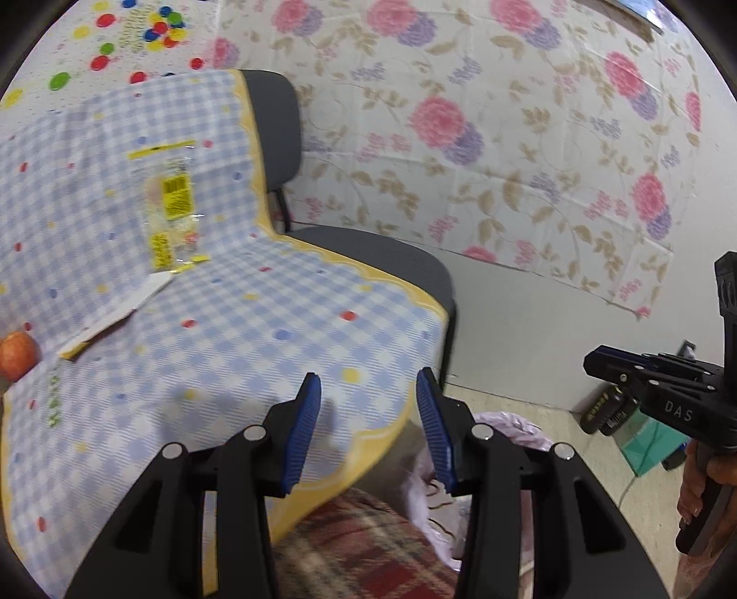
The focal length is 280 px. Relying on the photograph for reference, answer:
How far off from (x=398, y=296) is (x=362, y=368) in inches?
4.52

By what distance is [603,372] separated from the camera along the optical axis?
0.148 metres

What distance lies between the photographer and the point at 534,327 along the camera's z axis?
61.9cm

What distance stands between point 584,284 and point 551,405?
0.427 m

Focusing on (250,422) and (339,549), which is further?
(250,422)

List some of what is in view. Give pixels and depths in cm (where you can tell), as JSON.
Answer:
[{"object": "orange-red round fruit", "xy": [16, 355]}, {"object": "yellow top strip", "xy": [158, 149], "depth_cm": 29.0}]

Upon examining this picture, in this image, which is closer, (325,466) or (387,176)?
(325,466)

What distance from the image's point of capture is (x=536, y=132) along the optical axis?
39.4 centimetres

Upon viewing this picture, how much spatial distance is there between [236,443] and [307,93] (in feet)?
2.263

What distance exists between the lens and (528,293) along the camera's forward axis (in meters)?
0.582

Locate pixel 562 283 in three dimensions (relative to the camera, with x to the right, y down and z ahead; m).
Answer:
(0.442, -0.063, 0.534)

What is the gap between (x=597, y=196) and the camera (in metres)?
0.404

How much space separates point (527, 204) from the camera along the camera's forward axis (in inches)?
18.97

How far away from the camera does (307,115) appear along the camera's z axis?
0.529 m

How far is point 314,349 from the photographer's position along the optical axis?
253mm

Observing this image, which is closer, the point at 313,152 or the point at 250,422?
the point at 250,422

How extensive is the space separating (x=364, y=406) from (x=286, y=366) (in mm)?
74

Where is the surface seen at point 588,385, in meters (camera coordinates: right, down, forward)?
(0.660, 0.223, 0.638)
